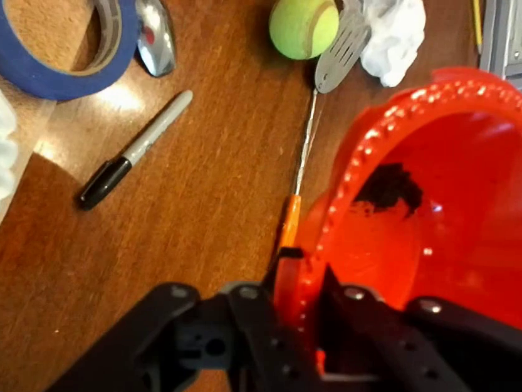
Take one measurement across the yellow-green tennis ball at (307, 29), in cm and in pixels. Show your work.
Real size ≈ 6.3 cm
Edge pixels: (269, 29), (337, 29)
Size in pixels = 337 − 269 = 68 px
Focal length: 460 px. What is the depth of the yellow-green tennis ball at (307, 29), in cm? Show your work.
Distance from the camera = focal length × real size / size in pixels = 460 × 6.3 / 68 = 42.6 cm
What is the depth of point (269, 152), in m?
0.465
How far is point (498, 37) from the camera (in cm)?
72.3
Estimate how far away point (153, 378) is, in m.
0.105
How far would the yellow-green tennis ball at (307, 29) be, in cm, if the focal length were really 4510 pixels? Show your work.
Distance from the camera = focal length × real size / size in pixels = 4510 × 6.3 / 68 = 417.8 cm
